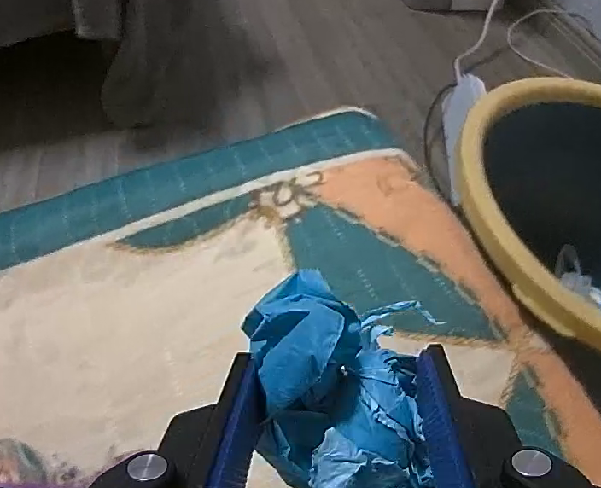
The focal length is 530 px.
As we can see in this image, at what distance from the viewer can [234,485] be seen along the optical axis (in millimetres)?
84

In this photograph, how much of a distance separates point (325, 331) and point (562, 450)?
183mm

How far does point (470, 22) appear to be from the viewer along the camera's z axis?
3.204ft

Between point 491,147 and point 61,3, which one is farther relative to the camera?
point 61,3

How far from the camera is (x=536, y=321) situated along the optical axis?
27.2 centimetres

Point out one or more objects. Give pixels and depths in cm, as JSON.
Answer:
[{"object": "crumpled blue tissue", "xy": [342, 399], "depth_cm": 11.1}, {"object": "patterned rug", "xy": [1, 339], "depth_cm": 26.1}]

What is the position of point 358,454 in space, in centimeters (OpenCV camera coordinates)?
(1.2, 4.4, 10.3)

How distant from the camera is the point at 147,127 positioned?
73.0 cm

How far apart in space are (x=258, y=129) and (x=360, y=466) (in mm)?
668

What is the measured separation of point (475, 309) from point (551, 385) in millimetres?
59

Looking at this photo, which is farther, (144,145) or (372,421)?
(144,145)

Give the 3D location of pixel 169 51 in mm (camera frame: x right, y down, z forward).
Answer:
(-216, -309, 794)

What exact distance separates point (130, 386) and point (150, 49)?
61.4 centimetres

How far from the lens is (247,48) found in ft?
2.852

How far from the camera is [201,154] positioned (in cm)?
33.8

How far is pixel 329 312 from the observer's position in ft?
0.387

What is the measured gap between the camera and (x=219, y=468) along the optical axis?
0.078m

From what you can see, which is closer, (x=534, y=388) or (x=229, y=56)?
(x=534, y=388)
